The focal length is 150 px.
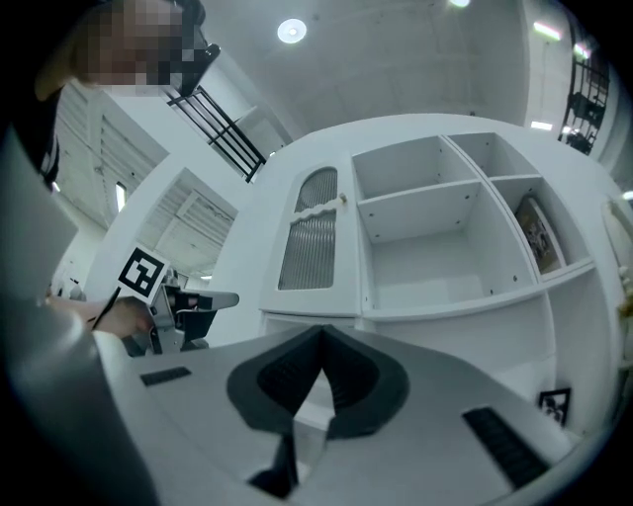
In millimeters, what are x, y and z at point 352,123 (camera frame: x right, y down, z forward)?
(425, -1668, 1561)

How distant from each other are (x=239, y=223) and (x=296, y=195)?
3.812 ft

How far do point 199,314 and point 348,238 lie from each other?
354 millimetres

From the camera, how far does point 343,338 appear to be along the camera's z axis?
0.285 ft

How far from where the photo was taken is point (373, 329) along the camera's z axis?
41.2 cm

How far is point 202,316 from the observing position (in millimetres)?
194

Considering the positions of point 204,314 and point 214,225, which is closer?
point 204,314

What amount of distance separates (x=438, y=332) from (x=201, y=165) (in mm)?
2276

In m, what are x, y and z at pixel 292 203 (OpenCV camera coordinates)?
(-0.113, -0.199, 0.591)

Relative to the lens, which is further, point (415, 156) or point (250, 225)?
point (250, 225)

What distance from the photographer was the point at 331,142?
143.1 centimetres

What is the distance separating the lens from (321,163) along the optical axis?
65.2cm

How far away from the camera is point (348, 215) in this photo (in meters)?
0.417

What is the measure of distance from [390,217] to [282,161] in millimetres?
1974

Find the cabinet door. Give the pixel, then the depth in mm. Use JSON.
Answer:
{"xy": [309, 242], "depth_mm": 447}

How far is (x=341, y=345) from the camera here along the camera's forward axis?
0.083 meters

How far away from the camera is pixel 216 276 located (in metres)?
1.233

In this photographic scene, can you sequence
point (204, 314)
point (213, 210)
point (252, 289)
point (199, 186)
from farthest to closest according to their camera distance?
point (213, 210) → point (199, 186) → point (252, 289) → point (204, 314)
